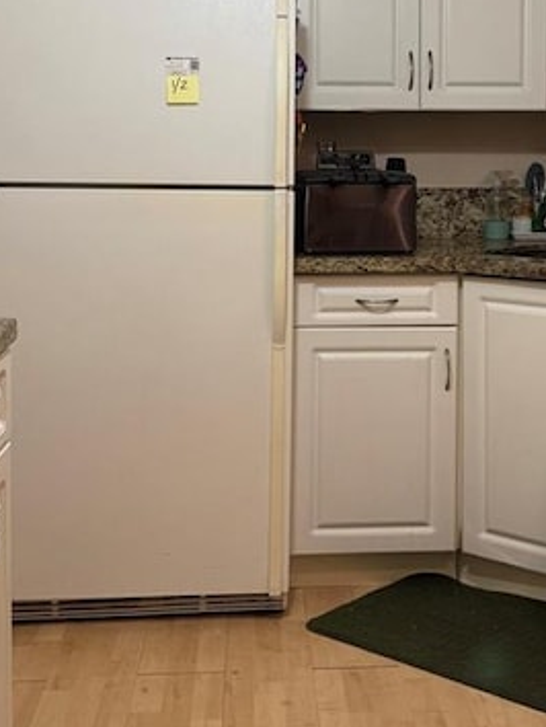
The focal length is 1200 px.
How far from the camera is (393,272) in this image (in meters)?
3.28

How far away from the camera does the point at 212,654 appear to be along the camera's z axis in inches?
120

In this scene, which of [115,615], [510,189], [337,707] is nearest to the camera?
[337,707]

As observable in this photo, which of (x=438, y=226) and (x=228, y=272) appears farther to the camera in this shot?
(x=438, y=226)

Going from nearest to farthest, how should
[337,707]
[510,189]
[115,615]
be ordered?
[337,707], [115,615], [510,189]

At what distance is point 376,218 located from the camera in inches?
133

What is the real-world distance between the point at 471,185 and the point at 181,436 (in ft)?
4.58

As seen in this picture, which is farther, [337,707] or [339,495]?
[339,495]

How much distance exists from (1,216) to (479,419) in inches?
54.6

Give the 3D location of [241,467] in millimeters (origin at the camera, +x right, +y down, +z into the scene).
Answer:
(-78, 262, 3198)

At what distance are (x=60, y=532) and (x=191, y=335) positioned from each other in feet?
1.97

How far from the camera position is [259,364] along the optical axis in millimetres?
3152

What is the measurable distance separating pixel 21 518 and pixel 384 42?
1.68 m

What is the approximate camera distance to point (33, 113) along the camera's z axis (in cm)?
302

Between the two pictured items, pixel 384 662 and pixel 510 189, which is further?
pixel 510 189

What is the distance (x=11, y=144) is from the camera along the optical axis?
304 centimetres

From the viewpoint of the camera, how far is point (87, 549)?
3.22 m

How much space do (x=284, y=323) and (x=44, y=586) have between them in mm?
903

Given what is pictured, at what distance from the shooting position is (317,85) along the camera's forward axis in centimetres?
352

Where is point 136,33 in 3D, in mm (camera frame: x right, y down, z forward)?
(-347, -830, 2980)

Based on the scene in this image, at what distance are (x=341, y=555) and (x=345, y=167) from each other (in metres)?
1.10

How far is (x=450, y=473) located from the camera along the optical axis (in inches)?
134

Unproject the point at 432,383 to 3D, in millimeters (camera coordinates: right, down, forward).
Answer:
(444, 52, 3347)
